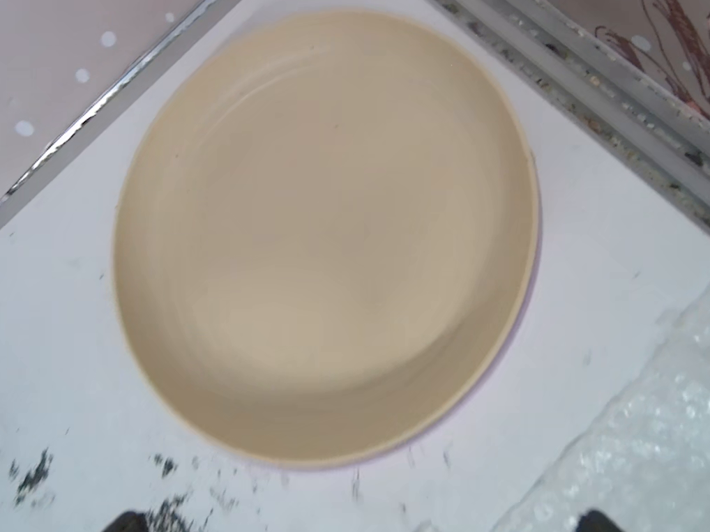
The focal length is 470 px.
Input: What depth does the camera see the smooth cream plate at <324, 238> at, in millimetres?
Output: It's roughly 224 mm from the lens.
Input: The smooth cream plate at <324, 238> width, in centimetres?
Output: It's about 19.4 cm across.
